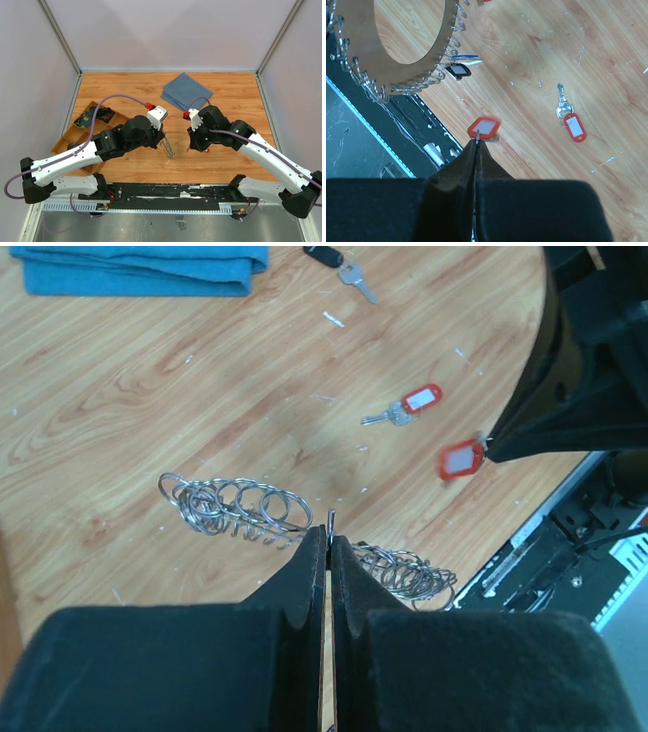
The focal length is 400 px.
What's the range from the camera to point (x=585, y=404) (cm)? Leave out the unit.
16.5

Straight-line distance, the wooden bench at (x=152, y=377) to point (x=84, y=600) (cm)? Leave out the unit.
21.5

What is the distance between point (x=585, y=404) and point (x=402, y=345), measured point to point (cm)? Leave out the unit.
29.1

Straight-line distance, point (x=213, y=663) to point (x=340, y=459) (cm)? Leave out the unit.
36.8

Can you tell me which is farther away, point (x=121, y=563) or point (x=402, y=345)?
point (x=402, y=345)

Find the distance between the wooden bench at (x=152, y=377) and the camera. Measure in cm. Leave out the unit.
38.5

Please compare point (x=340, y=459) and point (x=213, y=663) and say which is nearer to the camera.
point (x=213, y=663)

Kindly provide the distance between point (x=121, y=563) and point (x=605, y=299). Measure in cm. Leave out the unit.
37.8

